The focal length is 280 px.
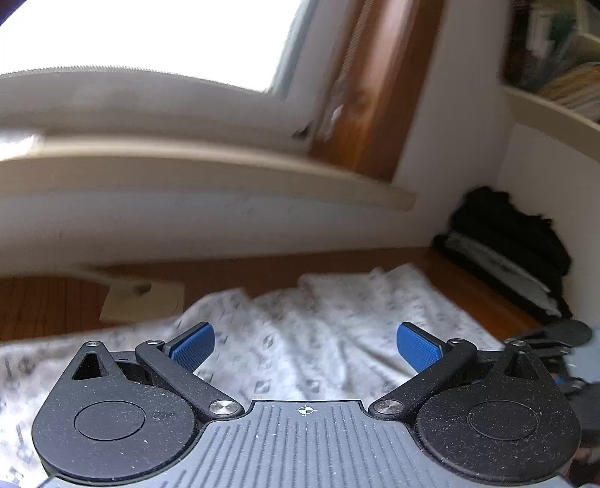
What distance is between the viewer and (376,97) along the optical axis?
30.1 centimetres

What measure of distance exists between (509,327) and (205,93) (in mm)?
538

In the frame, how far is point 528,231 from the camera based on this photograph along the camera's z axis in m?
0.501

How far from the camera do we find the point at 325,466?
0.044 m

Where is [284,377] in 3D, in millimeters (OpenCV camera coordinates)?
(-12, 68, 146)

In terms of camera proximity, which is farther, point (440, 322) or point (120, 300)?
point (440, 322)

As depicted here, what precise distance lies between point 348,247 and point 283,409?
1.187ft

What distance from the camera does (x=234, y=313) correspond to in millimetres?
182

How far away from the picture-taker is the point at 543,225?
21.27 inches

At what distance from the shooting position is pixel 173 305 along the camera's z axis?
0.669 ft

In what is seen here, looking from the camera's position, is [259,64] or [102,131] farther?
[259,64]

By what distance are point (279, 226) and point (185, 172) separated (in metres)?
0.145

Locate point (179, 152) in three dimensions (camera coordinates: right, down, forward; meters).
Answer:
(-0.094, -0.076, 0.182)

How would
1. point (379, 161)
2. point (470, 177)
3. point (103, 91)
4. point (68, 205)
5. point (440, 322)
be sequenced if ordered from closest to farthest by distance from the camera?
point (68, 205) → point (103, 91) → point (440, 322) → point (379, 161) → point (470, 177)

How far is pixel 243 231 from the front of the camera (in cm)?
29.0

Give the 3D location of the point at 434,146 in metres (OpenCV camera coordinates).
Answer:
(0.226, -0.195, 0.434)

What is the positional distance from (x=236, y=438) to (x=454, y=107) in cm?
56.6

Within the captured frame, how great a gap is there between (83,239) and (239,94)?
9.46 inches

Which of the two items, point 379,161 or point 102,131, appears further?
point 379,161

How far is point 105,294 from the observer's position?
0.181 m

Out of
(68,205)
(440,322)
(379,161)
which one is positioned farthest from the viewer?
(379,161)

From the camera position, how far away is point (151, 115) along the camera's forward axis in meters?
0.245

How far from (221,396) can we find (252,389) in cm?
8.3
